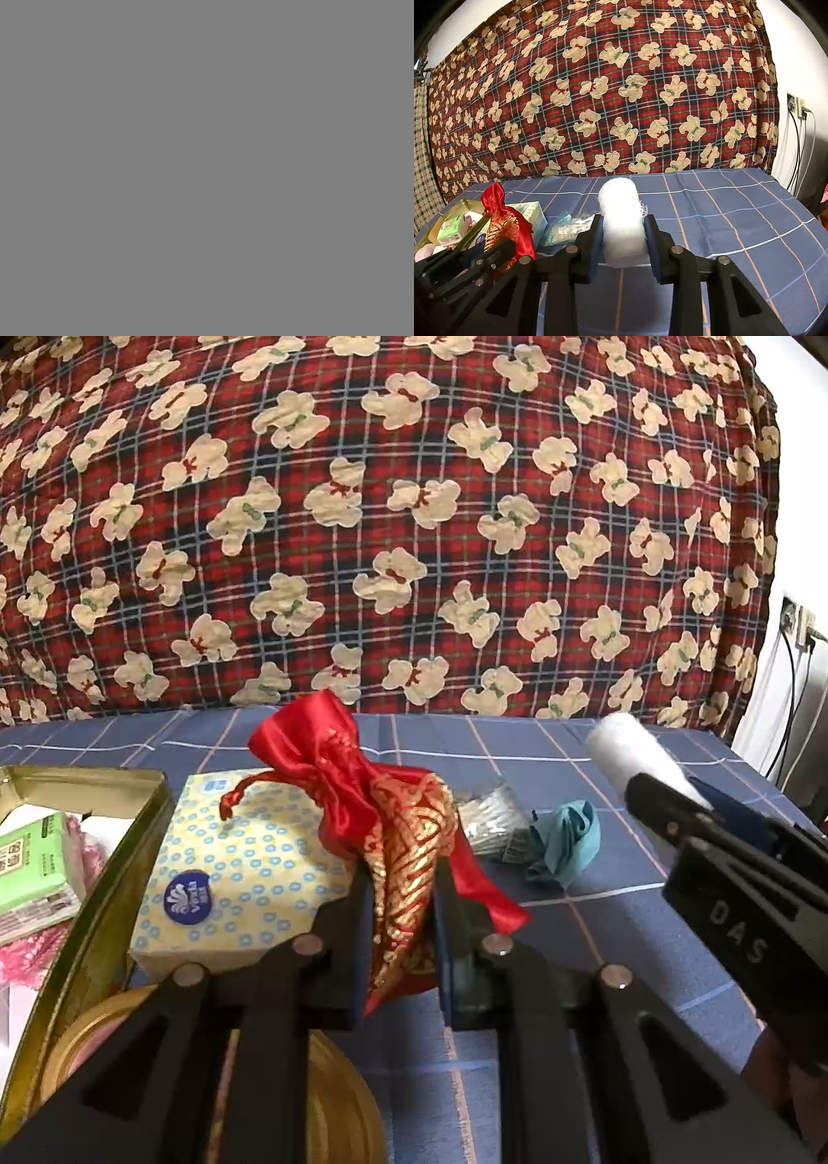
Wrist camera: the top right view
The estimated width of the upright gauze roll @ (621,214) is 29 millimetres.
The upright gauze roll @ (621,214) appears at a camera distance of 113 millimetres.
